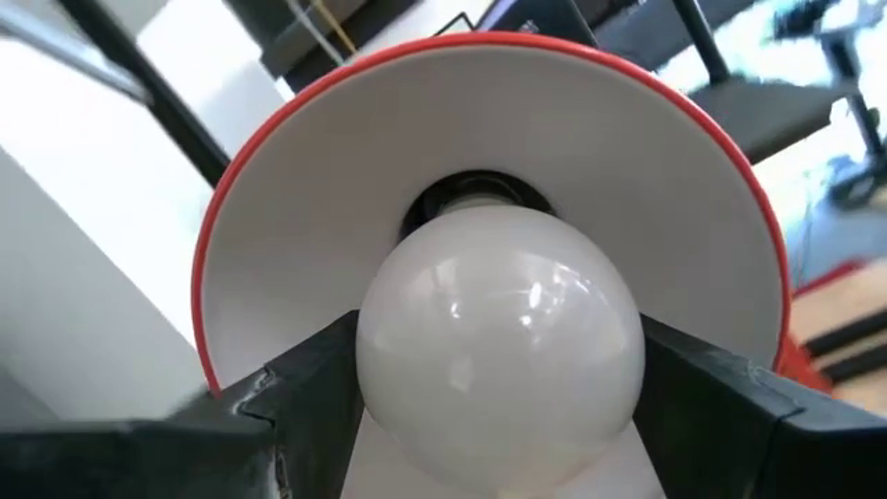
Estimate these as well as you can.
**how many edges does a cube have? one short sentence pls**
A cube has 12 edges.

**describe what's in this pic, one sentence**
A close-up of a round white bulb between dark gripper fingers, in front of a white lampshade with a red rim, with a blurry room behind.

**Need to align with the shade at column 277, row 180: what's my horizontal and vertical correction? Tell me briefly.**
That's 0.054 meters left and 0.033 meters up.

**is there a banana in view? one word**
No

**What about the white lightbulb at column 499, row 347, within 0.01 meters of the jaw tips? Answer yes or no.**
no

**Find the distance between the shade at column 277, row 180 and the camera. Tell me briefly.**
0.111 meters or so.

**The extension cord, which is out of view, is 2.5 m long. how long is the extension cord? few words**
2.5 m

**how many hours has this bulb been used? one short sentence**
The photo can't tell me how long the bulb has been used.

